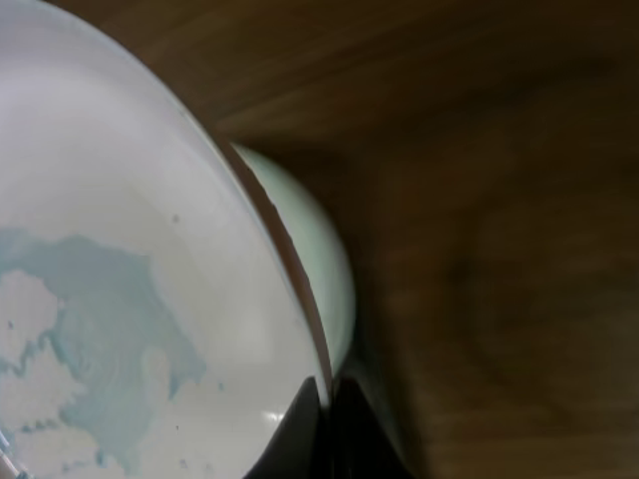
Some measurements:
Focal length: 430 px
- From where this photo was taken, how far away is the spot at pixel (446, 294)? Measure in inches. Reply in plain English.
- Looking through the camera, the spot at pixel (446, 294) is about 10.0 inches away.
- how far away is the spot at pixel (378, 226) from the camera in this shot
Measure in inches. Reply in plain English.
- The distance between the lens and the spot at pixel (378, 226) is 10.3 inches.
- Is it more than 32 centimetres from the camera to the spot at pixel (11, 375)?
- no
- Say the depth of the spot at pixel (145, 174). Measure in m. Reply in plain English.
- Along the camera's viewing axis, the spot at pixel (145, 174) is 0.103 metres out.
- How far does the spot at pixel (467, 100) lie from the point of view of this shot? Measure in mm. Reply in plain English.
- Measured from the camera, the spot at pixel (467, 100) is 240 millimetres away.
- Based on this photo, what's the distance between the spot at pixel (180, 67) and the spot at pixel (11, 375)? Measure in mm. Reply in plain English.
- Taking depth into account, the spot at pixel (180, 67) and the spot at pixel (11, 375) are 220 millimetres apart.
